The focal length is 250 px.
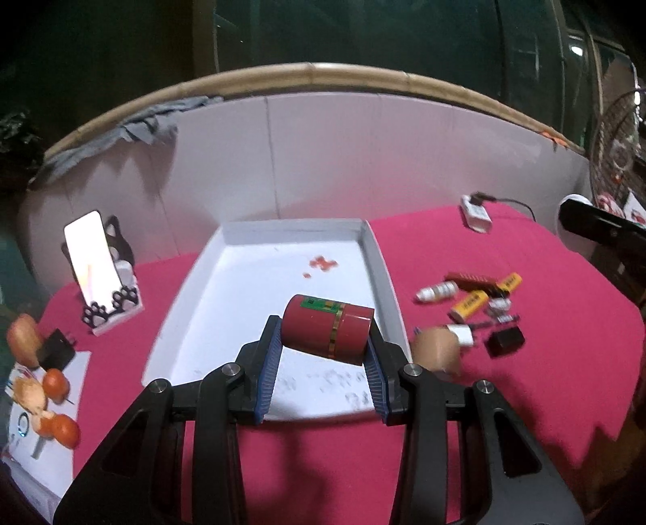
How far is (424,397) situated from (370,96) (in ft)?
1.44

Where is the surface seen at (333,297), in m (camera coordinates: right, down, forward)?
(0.017, 0.042, 0.314)

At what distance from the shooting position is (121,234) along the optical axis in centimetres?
30.1

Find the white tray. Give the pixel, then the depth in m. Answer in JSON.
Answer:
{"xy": [375, 259], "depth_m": 0.337}

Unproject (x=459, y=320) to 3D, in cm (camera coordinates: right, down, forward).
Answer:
(17.1, 6.8, 26.5)

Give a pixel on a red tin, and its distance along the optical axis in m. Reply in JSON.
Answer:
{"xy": [327, 329], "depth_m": 0.103}

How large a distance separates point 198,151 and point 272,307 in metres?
0.26

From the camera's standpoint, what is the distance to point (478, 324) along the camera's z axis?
0.26m

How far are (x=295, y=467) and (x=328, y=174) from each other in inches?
16.23

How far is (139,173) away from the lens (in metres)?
0.30

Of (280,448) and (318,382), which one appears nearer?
(280,448)

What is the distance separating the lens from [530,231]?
0.44 m

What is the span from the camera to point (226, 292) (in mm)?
325

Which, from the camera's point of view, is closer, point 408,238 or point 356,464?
point 356,464

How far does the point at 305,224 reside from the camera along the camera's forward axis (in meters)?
0.41

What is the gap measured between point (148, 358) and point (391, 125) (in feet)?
1.71

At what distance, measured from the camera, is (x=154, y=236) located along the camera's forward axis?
14.23 inches

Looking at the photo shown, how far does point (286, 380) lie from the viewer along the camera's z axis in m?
0.22

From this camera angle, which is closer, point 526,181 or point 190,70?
point 190,70
